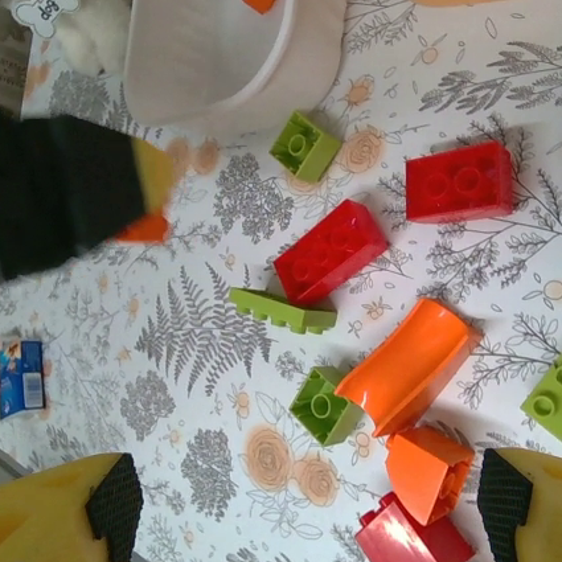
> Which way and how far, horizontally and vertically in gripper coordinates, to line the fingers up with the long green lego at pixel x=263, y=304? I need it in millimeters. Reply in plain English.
In the gripper frame, pointing the fingers straight at the long green lego at pixel x=263, y=304 calls for a shift of 24 millimeters to the left and 73 millimeters down.
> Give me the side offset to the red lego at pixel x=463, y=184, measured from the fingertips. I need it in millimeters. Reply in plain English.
The left/right displacement of the red lego at pixel x=463, y=184 relative to the tool tip is 77 millimeters to the right.
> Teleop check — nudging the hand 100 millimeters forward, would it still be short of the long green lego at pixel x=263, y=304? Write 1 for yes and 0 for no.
1
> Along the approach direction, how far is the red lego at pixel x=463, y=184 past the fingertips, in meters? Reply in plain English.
Projected onto the approach axis, the distance from the fingertips to the red lego at pixel x=463, y=184 comes to 0.174 meters.
